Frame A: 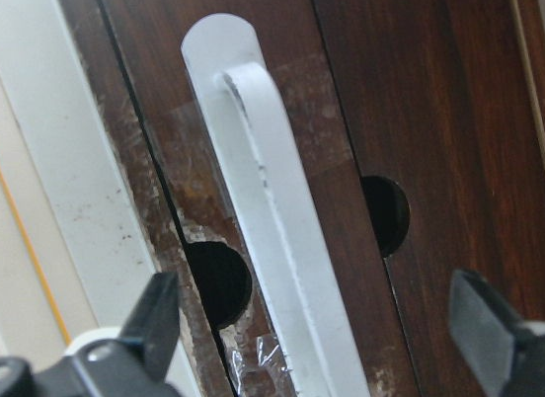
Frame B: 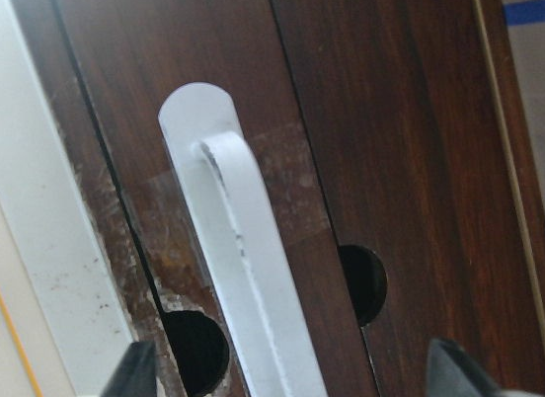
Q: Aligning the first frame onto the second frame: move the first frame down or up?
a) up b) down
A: b
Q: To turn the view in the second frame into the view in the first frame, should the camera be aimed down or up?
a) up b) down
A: b
